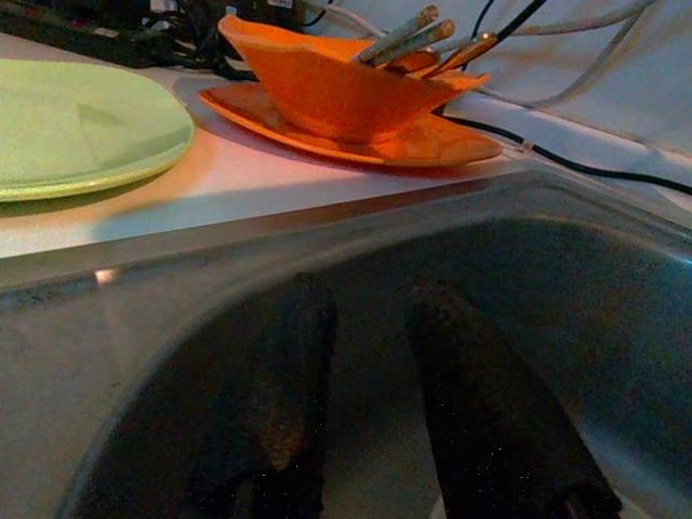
Give me the depth of the surface at 84,442. [m]
=> 0.097
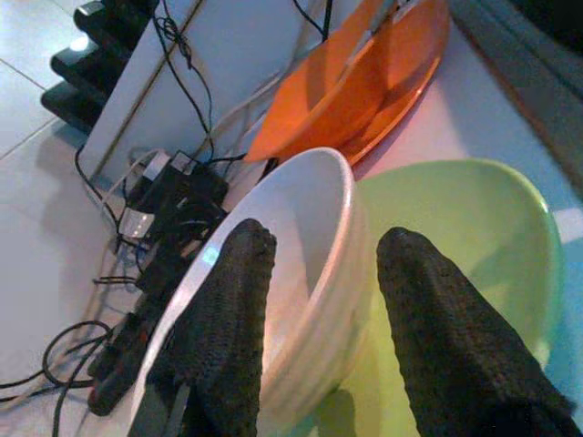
Give me the depth of the surface at 313,61. [m]
=> 0.419
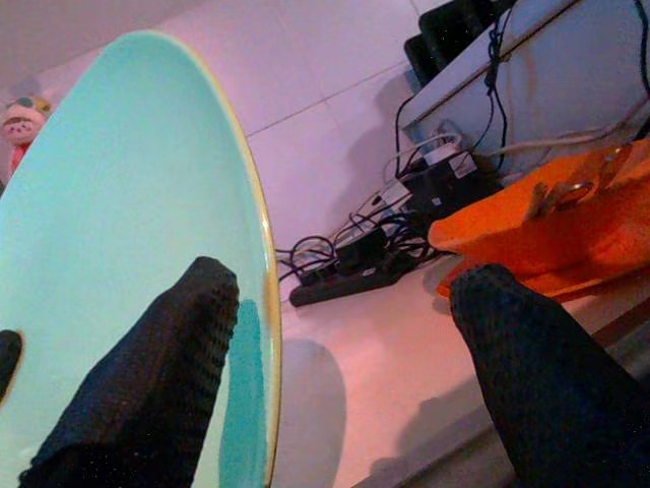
Give me the depth of the surface at 12,294. [m]
=> 0.217
